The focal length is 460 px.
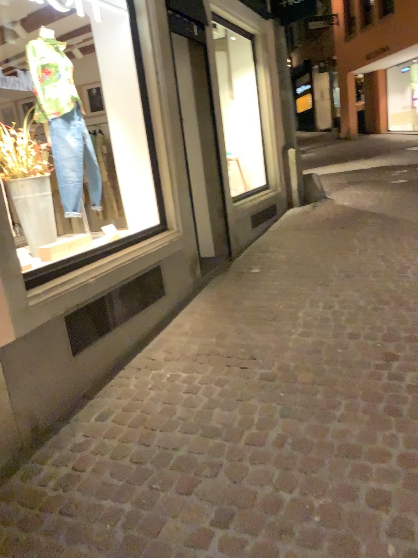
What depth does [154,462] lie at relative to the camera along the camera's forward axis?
2.02m

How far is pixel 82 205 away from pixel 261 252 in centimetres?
199

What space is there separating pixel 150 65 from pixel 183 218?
120 cm

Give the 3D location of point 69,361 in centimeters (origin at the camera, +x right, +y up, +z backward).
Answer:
(-77, -49, -257)

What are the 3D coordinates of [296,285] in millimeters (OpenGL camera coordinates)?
(720, -103, -3781)

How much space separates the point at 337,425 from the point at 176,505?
79 centimetres

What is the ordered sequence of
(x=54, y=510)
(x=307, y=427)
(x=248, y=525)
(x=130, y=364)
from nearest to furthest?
(x=248, y=525), (x=54, y=510), (x=307, y=427), (x=130, y=364)

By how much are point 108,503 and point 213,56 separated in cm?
403

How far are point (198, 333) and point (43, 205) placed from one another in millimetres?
1406

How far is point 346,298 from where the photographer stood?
11.2ft

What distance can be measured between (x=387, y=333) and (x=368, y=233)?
2341mm

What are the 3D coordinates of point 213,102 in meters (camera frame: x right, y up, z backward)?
(0.05, 1.69, -4.61)

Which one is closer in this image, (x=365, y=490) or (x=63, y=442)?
(x=365, y=490)

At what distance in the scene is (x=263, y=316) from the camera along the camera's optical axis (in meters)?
3.32

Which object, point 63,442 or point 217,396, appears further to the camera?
point 217,396

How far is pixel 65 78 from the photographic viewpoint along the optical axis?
11.2 ft

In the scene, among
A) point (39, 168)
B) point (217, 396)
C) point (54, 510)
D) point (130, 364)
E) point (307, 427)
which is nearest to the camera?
point (54, 510)

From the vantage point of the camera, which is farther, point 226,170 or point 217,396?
point 226,170

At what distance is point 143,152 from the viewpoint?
3801mm

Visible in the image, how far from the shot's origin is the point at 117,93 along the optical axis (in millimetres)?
3754

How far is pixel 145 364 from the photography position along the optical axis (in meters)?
2.90

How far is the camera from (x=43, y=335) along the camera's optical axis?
2.39 m

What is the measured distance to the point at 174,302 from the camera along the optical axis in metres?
3.71
